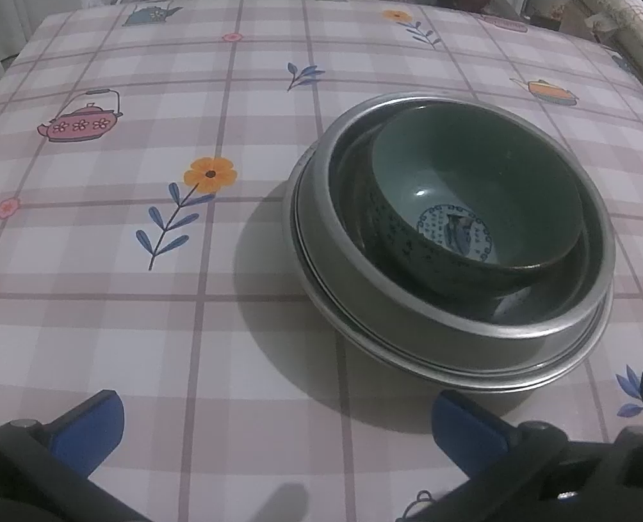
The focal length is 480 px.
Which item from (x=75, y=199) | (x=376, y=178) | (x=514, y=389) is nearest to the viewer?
(x=514, y=389)

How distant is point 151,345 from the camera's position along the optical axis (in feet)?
0.765

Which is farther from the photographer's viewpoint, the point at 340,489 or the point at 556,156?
the point at 556,156

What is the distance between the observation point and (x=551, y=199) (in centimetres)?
24.6

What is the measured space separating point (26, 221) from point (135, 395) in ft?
0.512

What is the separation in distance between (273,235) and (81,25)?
1.334 ft

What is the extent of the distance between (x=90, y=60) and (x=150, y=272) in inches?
11.51

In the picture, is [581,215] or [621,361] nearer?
[581,215]

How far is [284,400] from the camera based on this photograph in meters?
0.222

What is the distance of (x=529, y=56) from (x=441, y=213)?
350 millimetres

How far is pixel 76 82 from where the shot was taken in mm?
387

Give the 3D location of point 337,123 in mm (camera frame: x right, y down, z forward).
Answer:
(10, -78, 263)

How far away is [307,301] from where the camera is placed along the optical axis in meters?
0.259

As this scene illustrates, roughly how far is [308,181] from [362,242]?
4.5 cm

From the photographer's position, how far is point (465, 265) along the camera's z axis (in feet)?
0.650

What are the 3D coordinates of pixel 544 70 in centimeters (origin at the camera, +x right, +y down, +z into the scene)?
(25.8, -21.9, 47.4)

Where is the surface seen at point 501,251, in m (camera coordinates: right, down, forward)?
(0.105, -0.007, 0.266)

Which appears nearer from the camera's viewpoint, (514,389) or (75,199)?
(514,389)

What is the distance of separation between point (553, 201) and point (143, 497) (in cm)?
25.7

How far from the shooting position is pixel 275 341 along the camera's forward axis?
242 mm

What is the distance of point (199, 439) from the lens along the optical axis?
20.5 centimetres

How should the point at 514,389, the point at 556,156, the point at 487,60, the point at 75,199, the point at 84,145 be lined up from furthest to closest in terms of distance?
1. the point at 487,60
2. the point at 84,145
3. the point at 75,199
4. the point at 556,156
5. the point at 514,389

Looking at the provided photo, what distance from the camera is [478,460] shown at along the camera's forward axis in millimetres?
106
